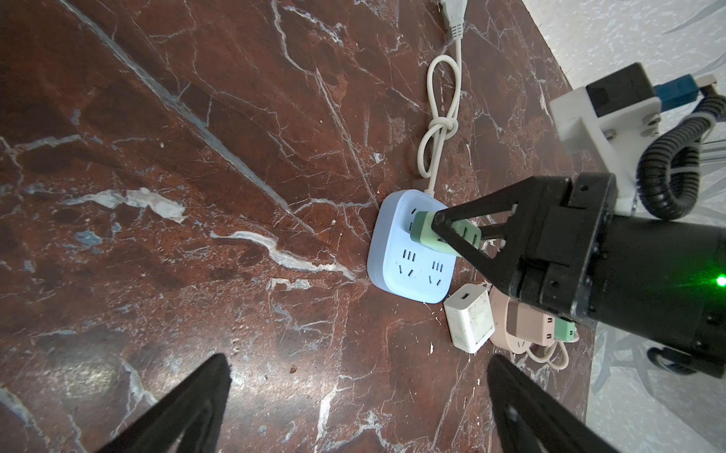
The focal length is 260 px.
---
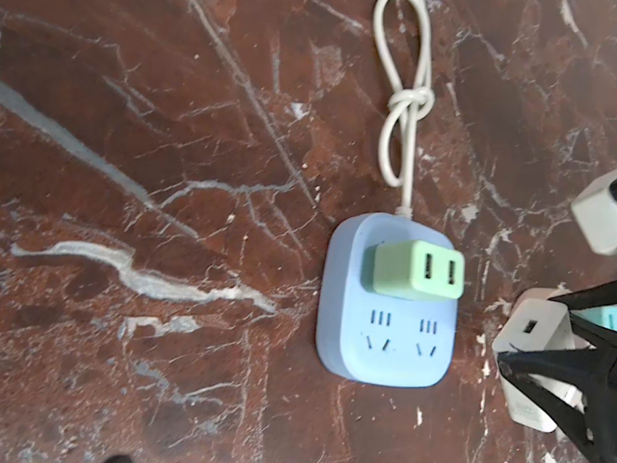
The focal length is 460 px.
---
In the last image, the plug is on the right.
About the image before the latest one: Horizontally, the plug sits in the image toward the right.
